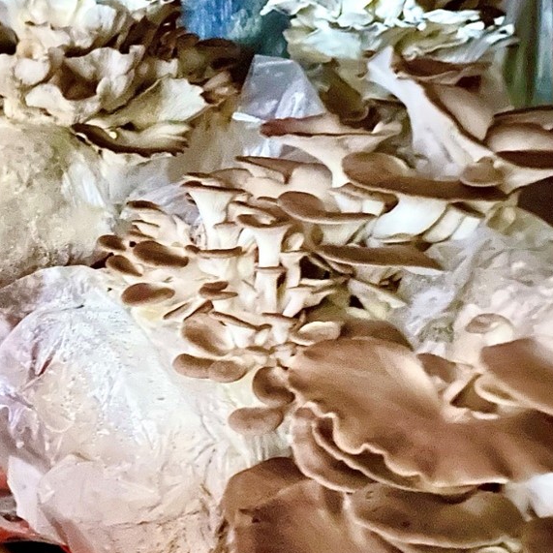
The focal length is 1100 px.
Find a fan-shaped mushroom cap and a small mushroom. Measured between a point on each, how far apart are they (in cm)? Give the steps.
Fan-shaped mushroom cap: at (422, 419), depth: about 42.9 cm
Small mushroom: at (437, 518), depth: about 43.0 cm
Offset across the image: about 3.9 cm
Depth offset = 43.0 - 42.9 = 0.1 cm
Straight-line distance = sqrt(offset across the image^2 + depth offset^2) = sqrt(3.9^2 + 0.1^2) = 3.9 cm
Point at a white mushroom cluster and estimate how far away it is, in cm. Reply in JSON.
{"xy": [393, 21], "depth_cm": 71.9}
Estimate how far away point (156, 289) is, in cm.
56.9
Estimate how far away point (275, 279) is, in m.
0.540
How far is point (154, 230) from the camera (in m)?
0.601
